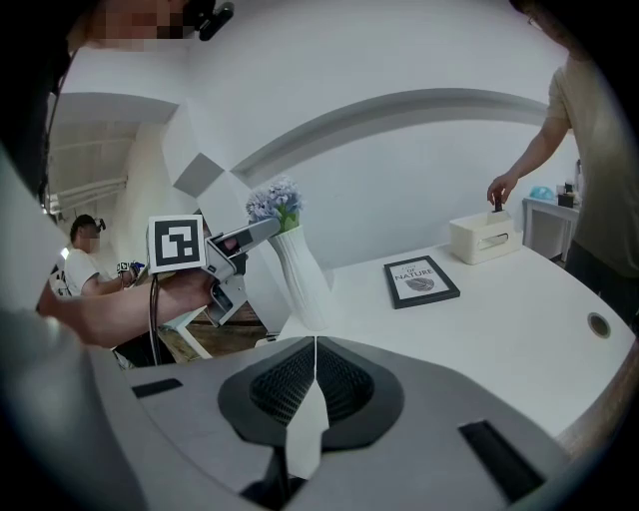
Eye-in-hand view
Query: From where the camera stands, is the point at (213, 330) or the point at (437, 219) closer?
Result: Going with the point at (437, 219).
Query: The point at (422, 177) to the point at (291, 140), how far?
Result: Close to 32.4 inches.
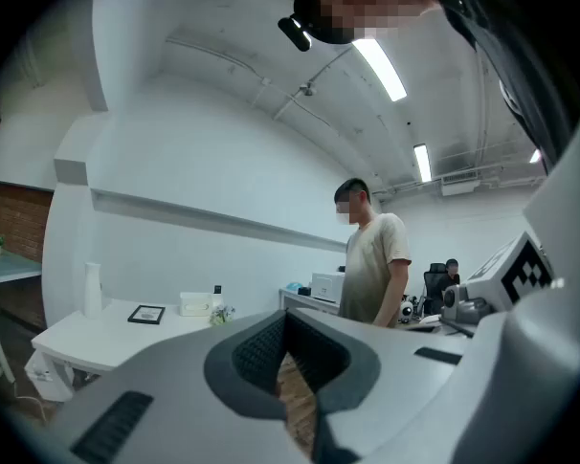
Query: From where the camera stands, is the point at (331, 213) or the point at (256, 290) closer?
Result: Going with the point at (256, 290).
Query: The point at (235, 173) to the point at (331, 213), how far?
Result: Close to 62.9 inches.
